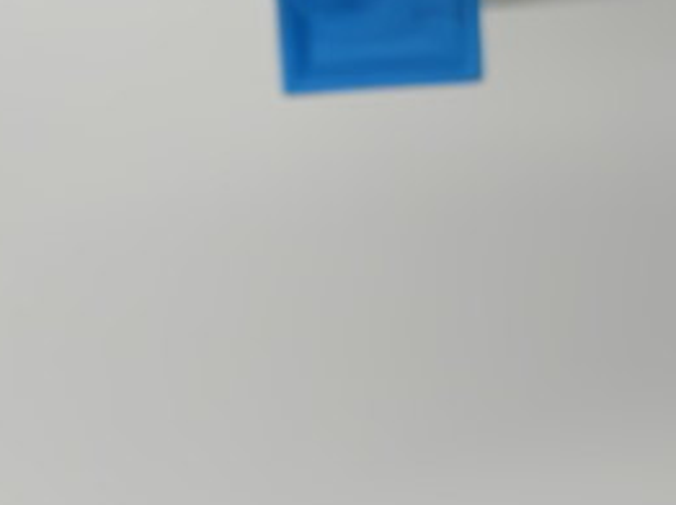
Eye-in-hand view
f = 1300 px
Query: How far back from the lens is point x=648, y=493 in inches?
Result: 20.0 inches
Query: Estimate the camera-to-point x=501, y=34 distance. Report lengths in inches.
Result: 17.3 inches
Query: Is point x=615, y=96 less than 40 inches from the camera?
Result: yep
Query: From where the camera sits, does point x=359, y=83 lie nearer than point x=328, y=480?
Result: yep
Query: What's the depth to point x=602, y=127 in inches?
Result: 17.8 inches
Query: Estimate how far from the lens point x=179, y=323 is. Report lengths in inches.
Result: 19.2 inches
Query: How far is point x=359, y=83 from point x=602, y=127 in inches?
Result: 5.5 inches
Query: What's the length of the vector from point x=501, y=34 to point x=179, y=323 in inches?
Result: 6.2 inches
